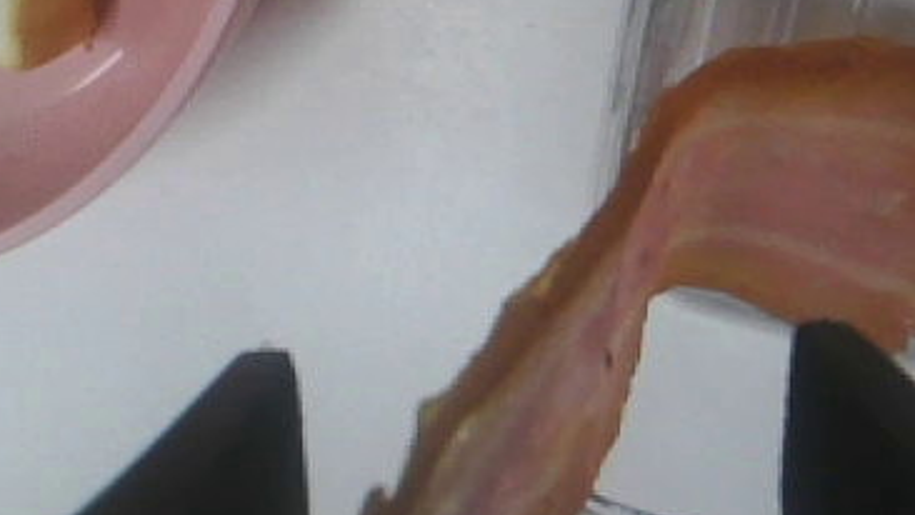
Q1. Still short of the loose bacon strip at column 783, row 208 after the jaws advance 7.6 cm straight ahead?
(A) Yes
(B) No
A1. (B) No

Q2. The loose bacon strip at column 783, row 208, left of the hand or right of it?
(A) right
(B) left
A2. (A) right

